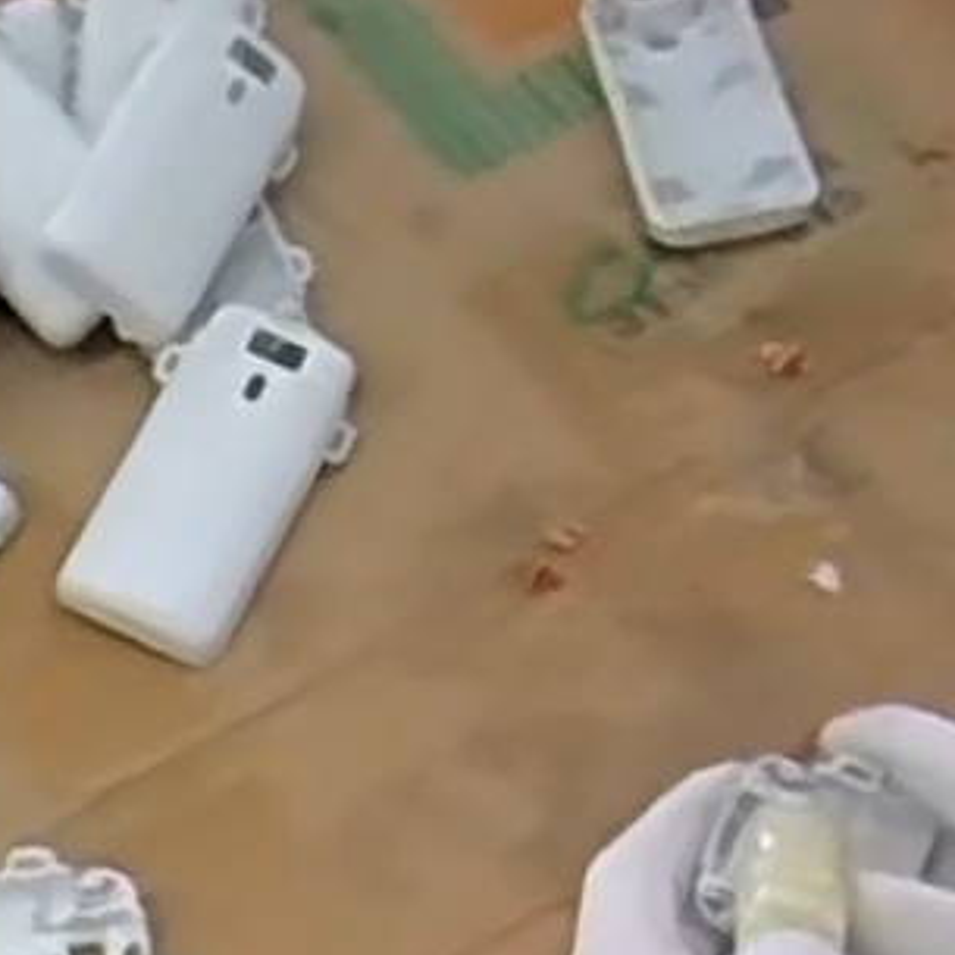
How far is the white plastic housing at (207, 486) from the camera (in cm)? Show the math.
Opposite edges: (299, 324), (135, 641)
Real size: about 9.0 cm
Apparent size = sqrt((299 - 135)^2 + (641 - 324)^2) = 357 px
Focal length: about 2410 px
Distance from the camera = focal length * real size / apparent size = 2410 * 9.0 / 357 = 60.8 cm
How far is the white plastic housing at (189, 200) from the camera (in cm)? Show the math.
Opposite edges: (258, 35), (92, 304)
Real size: about 8.4 cm
Apparent size = sqrt((258 - 92)^2 + (304 - 35)^2) = 316 px
Distance from the camera = focal length * real size / apparent size = 2410 * 8.4 / 316 = 64.1 cm
